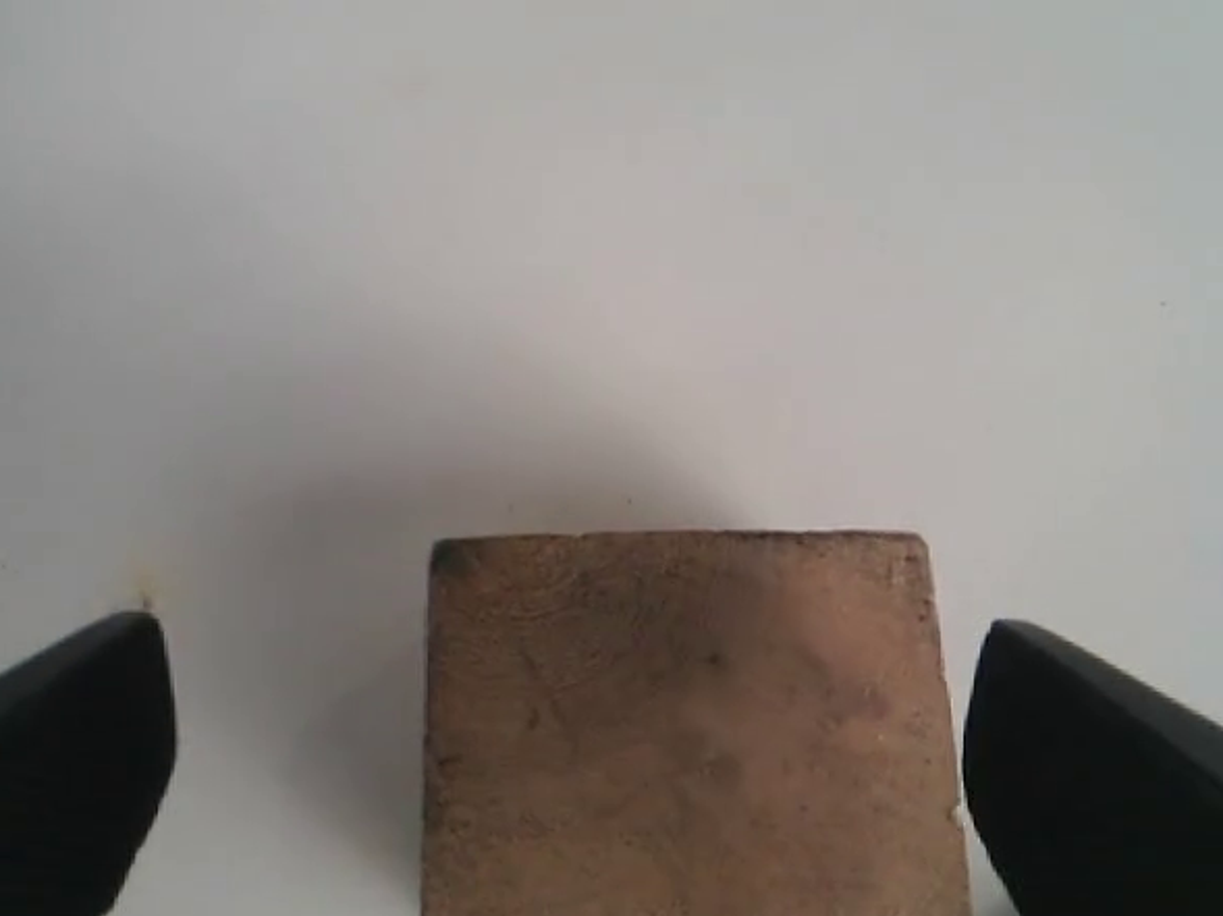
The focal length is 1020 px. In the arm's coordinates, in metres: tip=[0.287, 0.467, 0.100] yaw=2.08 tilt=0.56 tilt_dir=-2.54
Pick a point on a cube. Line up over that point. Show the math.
Cube: pixel (694, 771)
Spot straight below the gripper: (575, 729)
Error right in the picture ≈ 0.018 m
Error up in the picture ≈ -0.005 m
Picture right, in the arm's axes = (cos(yaw), sin(yaw)) = (cos(2.08), sin(2.08)) = (-0.487, 0.873)
Picture up, in the arm's axes = (-sin(yaw), cos(yaw)) = (-0.873, -0.487)
Move = error right × picture right + error up × picture up = 0.018 × (-0.487, 0.873) + (-0.005) × (-0.873, -0.487) = (-0.004, 0.018) m
Goal = tip + move = (0.287, 0.467) + (-0.004, 0.018) = (0.283, 0.485) m
Distance to move = √((-0.004)² + 0.018²) = 0.018 m
Lined up to begin with (within 0.02 m)? 0.018 < 0.02, so yes
